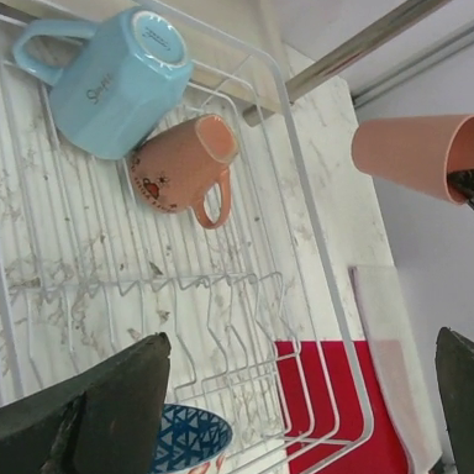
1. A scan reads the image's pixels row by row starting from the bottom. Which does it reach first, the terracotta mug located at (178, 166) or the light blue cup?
the terracotta mug
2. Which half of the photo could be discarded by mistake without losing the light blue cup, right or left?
right
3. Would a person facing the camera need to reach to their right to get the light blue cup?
yes
